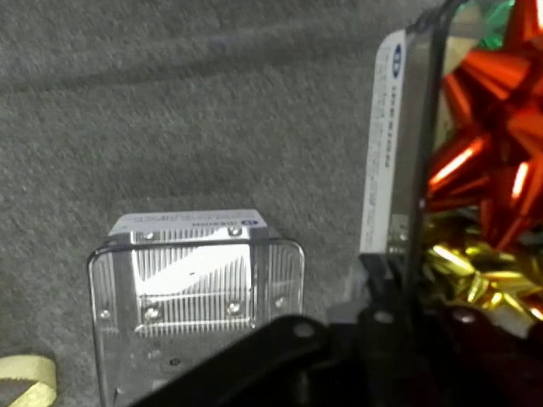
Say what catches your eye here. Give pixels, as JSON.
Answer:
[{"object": "clear container", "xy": [383, 143]}]

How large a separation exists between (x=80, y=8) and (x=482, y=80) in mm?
226

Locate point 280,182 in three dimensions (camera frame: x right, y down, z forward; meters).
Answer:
(0.006, -0.012, 0.337)

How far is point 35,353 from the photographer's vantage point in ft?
1.15

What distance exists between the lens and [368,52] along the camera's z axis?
12.46 inches

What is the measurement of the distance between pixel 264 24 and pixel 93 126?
10.6cm

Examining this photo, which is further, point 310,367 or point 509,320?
point 509,320

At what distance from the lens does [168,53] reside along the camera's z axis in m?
0.30

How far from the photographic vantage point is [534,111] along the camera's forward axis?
12.7 centimetres

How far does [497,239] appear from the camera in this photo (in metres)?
0.14

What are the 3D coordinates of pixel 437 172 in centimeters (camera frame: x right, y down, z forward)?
(4.0, -0.7, 13.6)

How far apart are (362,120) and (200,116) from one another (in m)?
0.09

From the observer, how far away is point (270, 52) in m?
0.31

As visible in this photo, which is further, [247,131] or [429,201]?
[247,131]

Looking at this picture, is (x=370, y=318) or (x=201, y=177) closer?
(x=370, y=318)

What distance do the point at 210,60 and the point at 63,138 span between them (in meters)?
0.09

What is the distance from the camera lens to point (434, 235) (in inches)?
5.73

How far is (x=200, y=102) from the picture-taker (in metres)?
0.31
